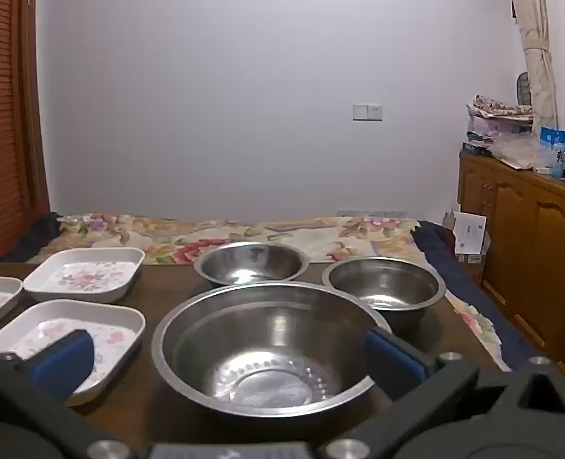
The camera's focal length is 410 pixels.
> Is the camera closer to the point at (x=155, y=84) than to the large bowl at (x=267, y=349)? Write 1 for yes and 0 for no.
0
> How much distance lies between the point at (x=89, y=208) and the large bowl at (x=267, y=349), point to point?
2.3 meters
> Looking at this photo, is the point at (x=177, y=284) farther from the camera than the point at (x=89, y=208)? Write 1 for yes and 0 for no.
0
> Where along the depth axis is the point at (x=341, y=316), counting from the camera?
0.3 meters
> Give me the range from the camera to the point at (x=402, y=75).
2.1 meters
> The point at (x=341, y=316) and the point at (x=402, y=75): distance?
2.1 meters
